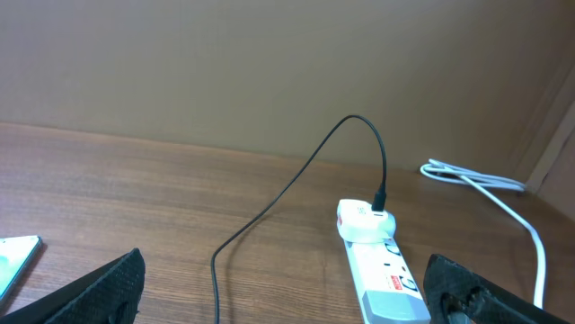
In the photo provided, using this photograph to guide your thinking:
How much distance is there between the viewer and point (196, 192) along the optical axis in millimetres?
469

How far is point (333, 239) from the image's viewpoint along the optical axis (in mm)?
401

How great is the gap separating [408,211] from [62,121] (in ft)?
2.378

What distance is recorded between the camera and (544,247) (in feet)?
1.452

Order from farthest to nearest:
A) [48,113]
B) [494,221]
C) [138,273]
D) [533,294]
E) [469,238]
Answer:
[48,113], [494,221], [469,238], [533,294], [138,273]

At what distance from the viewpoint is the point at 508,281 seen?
36.5 centimetres

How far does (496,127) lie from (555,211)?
18.8 cm

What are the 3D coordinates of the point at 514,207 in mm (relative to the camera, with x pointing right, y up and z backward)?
(434, -87, -545)

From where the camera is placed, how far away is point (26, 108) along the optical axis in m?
0.616

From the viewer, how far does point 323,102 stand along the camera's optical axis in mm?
590

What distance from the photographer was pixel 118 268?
8.0 cm

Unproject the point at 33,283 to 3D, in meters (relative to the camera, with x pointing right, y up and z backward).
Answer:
(-0.249, -0.121, -0.286)

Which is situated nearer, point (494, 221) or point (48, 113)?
point (494, 221)

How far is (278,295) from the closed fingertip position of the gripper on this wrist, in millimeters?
238

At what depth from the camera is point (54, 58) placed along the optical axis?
22.40 inches

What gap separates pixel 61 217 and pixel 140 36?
1.160ft

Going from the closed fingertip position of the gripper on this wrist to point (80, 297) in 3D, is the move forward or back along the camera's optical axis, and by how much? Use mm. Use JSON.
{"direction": "back", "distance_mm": 29}

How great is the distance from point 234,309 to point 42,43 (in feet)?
2.048

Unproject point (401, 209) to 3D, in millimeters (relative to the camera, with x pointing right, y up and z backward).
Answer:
(198, -81, -492)

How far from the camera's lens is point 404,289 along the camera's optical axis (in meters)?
0.303

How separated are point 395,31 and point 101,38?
0.552 meters

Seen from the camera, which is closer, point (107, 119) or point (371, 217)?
point (371, 217)

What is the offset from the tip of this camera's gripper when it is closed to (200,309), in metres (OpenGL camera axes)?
(-0.082, -0.110, -0.188)

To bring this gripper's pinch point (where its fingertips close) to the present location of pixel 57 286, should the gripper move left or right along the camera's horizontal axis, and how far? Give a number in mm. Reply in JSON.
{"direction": "left", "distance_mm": 225}

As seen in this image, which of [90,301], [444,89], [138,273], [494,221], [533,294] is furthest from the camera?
[444,89]

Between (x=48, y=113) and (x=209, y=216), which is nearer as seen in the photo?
(x=209, y=216)

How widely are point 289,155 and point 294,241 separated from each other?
0.918 feet
